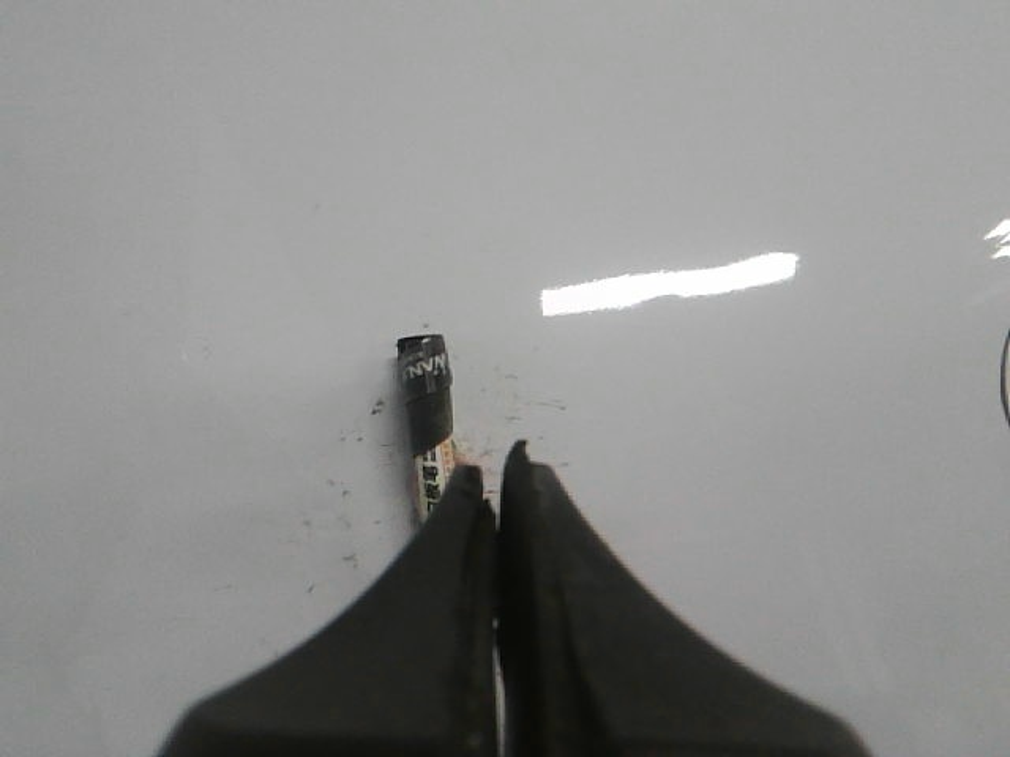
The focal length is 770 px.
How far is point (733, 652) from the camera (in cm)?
33.9
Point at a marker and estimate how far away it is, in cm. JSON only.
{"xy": [422, 358], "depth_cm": 30.7}
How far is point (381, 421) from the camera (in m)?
0.333
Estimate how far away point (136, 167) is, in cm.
33.0
